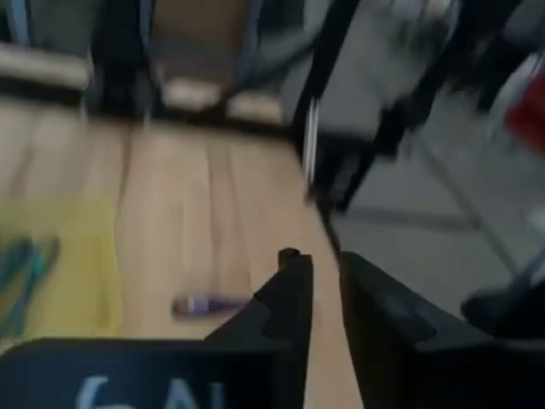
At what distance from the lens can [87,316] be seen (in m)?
0.428

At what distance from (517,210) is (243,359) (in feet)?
11.457

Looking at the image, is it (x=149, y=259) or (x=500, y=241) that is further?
(x=500, y=241)

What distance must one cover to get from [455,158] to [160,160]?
3.226 meters

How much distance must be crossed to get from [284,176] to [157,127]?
10.57 inches

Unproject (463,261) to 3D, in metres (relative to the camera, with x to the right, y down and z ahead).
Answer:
(1.204, 0.361, 2.221)

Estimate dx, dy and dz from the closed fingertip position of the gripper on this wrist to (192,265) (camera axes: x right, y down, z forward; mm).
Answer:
(-128, 65, 411)

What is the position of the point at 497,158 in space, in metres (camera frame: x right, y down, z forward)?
(2.298, -0.469, 3.578)

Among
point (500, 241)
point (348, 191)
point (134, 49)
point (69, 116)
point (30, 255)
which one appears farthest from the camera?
point (500, 241)

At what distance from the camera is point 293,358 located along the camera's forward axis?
0.179 ft

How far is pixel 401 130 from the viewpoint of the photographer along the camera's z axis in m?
0.887

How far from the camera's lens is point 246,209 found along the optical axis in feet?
2.098

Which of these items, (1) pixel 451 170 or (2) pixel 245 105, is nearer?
(2) pixel 245 105

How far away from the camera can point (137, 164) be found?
0.647 metres

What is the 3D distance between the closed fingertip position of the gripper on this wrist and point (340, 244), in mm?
545

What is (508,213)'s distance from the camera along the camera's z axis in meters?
2.807

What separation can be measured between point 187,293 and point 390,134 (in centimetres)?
64.6

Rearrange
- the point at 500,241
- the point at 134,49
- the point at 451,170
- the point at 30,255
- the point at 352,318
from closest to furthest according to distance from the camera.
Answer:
1. the point at 352,318
2. the point at 30,255
3. the point at 134,49
4. the point at 500,241
5. the point at 451,170

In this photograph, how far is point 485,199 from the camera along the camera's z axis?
9.382ft

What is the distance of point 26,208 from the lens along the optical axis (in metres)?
0.514

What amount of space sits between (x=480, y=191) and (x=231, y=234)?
2.971 m

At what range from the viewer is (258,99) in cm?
92.9

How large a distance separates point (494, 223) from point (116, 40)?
2.813 m

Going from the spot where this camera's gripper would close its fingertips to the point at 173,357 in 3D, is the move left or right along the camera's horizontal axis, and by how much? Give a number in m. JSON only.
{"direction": "left", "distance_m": 0.027}

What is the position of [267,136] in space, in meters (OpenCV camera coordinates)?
(-0.010, -0.151, 0.826)

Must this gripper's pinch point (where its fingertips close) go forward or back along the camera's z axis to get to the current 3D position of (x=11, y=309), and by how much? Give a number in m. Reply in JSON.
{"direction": "forward", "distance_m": 0.302}

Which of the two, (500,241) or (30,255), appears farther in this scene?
(500,241)
